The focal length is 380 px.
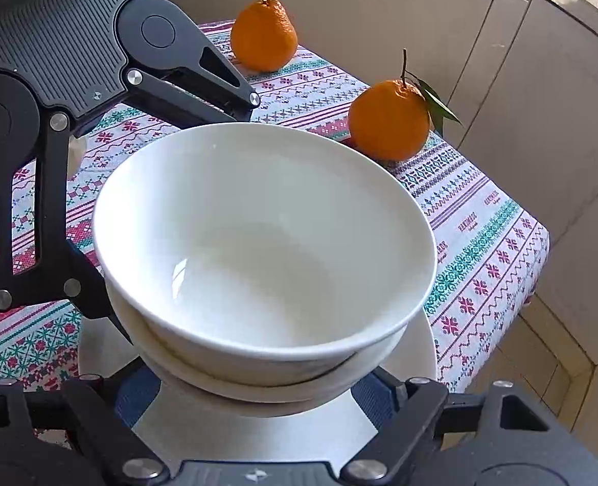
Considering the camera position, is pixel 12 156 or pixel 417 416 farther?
pixel 12 156

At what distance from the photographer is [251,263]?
14.8 centimetres

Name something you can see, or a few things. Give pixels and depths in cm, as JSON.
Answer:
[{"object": "plate", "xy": [247, 431], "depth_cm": 16.0}, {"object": "floor", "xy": [531, 356], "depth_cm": 93.9}]

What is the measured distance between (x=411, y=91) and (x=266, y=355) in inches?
12.41

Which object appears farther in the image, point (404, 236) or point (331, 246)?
point (331, 246)

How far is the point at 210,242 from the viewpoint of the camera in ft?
0.487

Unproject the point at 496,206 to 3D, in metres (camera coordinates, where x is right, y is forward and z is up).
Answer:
(0.217, 0.379, 0.043)

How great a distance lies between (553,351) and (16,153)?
128.9 cm

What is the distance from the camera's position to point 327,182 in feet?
0.493

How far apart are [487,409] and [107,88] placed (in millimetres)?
167

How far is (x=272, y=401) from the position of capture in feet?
0.289

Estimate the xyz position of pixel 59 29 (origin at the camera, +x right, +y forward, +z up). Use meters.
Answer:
(-0.091, 0.112, 0.088)

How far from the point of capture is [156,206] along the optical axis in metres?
0.128

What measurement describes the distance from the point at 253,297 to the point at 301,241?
3.1 centimetres

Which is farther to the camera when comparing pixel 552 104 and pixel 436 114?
pixel 552 104

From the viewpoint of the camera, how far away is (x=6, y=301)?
10.3cm

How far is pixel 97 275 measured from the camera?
5.12 inches

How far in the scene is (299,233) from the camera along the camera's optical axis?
154mm
